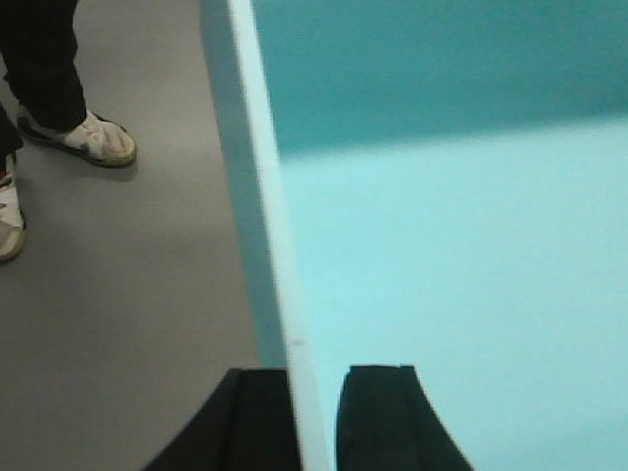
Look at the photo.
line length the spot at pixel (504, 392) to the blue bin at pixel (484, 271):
4.1 cm
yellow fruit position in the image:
yellow fruit not visible
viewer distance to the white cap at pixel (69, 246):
can't see any white cap
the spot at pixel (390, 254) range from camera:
21.7 cm
